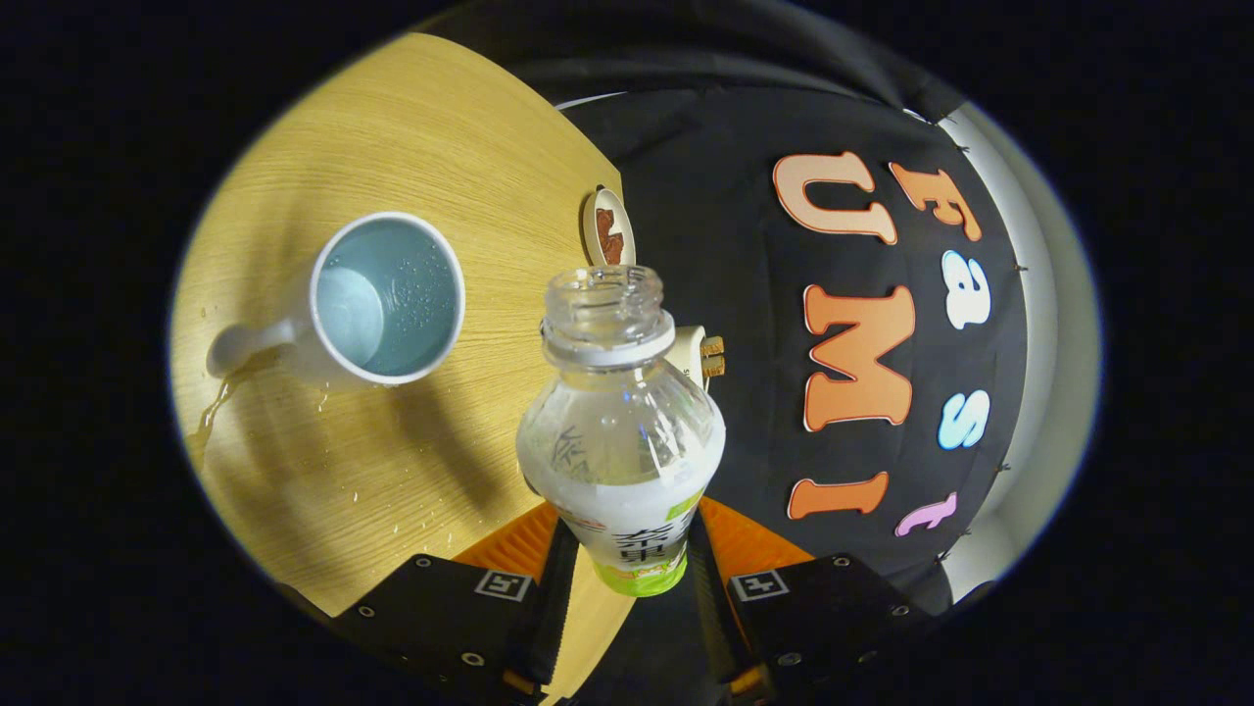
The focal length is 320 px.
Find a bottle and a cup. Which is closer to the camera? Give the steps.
Bottle: at (620, 429), depth: about 8.2 cm
Cup: at (367, 327), depth: about 15.3 cm
Comparison: 8.2 < 15.3
Closer to the camera: bottle
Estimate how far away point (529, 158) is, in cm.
35.4
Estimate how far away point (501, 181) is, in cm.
30.1
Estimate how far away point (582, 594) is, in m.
0.35
